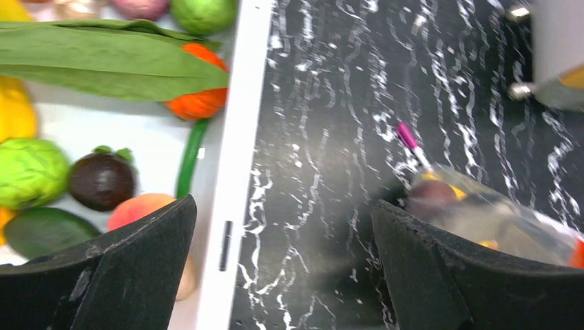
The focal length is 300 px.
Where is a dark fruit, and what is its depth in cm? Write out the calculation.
Location: (102, 180)
Edge pixels: (85, 155), (118, 205)
Span in pixels = √((118 − 85)² + (205 − 155)²) = 60 px
Actual span ≈ 5.8 cm
Depth = focal length × actual span ÷ span in pixels = 300 × 5.8 ÷ 60 = 29.0 cm
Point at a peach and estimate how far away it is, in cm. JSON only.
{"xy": [138, 210], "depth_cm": 28.0}
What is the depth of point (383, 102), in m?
0.417
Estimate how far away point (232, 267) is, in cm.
22.0
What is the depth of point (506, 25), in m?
0.469
